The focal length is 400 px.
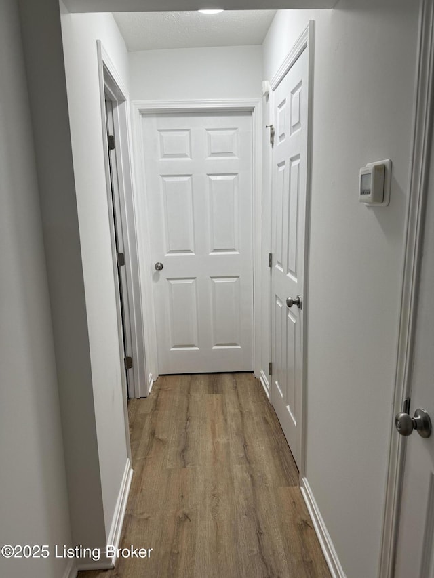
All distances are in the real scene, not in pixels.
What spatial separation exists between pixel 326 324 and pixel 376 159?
26.7 inches

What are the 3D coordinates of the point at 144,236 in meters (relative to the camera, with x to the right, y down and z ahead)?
(-0.55, -0.40, 3.04)

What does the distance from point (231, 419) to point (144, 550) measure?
109 cm

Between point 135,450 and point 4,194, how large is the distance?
5.68 ft

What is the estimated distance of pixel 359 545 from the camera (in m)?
1.26

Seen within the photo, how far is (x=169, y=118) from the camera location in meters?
2.93

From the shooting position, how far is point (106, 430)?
1668 mm

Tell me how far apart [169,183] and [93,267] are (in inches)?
64.8

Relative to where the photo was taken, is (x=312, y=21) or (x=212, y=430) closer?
(x=312, y=21)

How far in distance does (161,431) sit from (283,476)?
2.72 feet

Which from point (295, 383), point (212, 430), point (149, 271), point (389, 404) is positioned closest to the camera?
point (389, 404)

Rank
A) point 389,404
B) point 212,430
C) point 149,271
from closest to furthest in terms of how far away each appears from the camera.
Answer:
point 389,404
point 212,430
point 149,271

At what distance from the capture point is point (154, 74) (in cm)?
280

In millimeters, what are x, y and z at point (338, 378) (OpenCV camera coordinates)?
(431, 317, 1431)

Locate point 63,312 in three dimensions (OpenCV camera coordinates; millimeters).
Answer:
(-531, 80, 1396)

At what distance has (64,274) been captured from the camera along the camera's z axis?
1.37 m

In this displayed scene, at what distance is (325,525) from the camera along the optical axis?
162 centimetres

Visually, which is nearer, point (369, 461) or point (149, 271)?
point (369, 461)

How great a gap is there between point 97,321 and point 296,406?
1116 mm

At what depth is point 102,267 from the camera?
169cm

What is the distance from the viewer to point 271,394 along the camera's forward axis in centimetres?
279

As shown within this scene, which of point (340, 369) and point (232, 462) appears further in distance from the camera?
point (232, 462)

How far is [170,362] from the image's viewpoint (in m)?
3.32
